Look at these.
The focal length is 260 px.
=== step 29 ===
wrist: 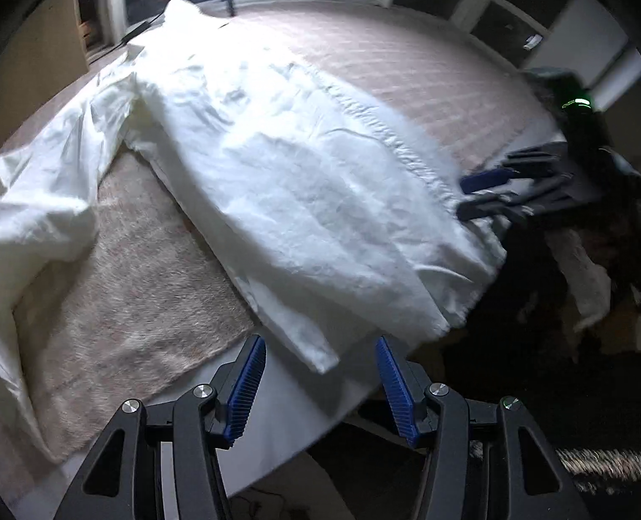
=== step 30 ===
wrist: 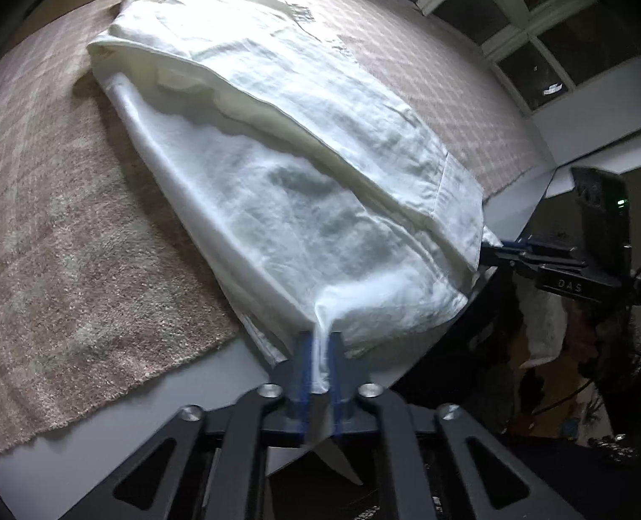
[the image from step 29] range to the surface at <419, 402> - 0.067 metres
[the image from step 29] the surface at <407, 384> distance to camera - 0.076 metres
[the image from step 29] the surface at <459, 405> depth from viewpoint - 0.062 metres
